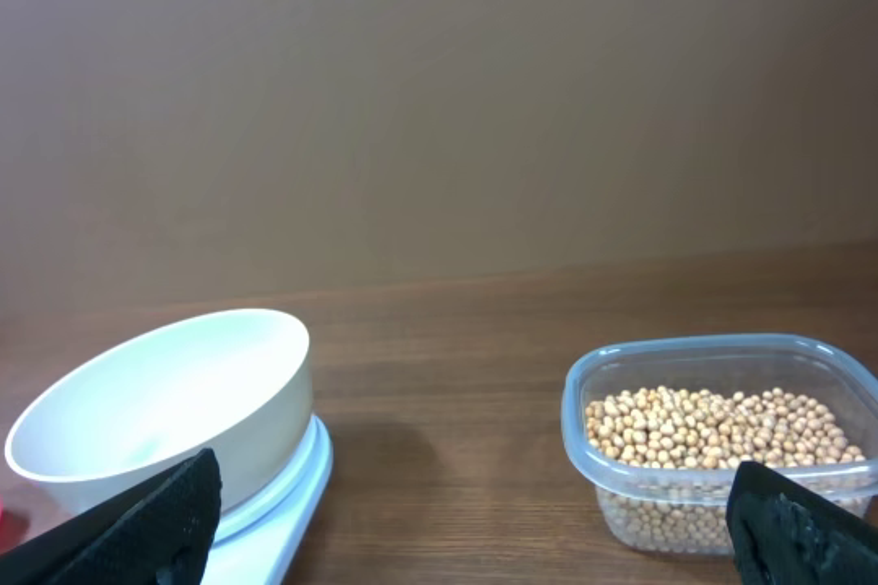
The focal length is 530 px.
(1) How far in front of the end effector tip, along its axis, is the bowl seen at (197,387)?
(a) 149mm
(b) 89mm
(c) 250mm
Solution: (c)
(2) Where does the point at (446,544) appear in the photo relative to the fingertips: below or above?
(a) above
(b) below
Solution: (b)
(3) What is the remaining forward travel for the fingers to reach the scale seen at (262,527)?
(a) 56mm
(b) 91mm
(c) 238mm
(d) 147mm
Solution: (d)
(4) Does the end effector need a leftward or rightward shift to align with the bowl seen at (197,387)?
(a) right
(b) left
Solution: (b)
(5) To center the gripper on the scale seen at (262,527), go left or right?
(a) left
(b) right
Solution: (a)
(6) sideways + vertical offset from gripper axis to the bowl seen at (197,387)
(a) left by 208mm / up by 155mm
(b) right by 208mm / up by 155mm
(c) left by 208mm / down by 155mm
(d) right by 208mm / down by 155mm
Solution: (c)
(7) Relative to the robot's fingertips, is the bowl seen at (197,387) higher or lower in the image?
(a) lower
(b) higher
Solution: (b)
